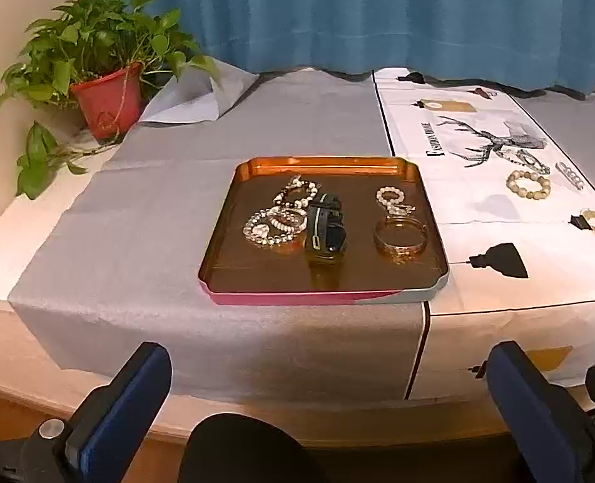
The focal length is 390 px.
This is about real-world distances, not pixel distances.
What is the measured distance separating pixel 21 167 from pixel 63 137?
0.149 m

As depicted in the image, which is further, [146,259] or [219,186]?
[219,186]

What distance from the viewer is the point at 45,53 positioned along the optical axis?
531mm

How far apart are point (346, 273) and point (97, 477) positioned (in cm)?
33.9

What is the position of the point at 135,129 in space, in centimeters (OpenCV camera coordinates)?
(-33.7, -22.6, 72.1)

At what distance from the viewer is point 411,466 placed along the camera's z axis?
26.37 inches

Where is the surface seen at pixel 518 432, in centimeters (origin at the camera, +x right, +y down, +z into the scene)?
(5.7, 5.1, 8.0)

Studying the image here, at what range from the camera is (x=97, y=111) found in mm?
641

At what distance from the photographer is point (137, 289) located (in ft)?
1.305

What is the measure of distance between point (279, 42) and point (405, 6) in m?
0.300

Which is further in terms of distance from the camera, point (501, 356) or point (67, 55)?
point (67, 55)

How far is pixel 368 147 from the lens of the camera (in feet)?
1.916

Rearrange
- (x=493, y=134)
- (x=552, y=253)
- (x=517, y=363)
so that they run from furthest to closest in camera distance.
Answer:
(x=493, y=134), (x=552, y=253), (x=517, y=363)

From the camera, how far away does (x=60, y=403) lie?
70.0cm

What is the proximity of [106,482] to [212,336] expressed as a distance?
306 mm

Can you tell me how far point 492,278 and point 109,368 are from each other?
47.8 cm

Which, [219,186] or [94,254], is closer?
[94,254]

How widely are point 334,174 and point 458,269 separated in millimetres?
232

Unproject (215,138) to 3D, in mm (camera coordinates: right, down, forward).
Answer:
(-147, -181, 655)

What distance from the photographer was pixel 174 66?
24.86 inches

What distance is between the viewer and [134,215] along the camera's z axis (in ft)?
1.643

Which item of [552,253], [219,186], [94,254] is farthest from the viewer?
[219,186]

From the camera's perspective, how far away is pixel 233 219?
474 mm
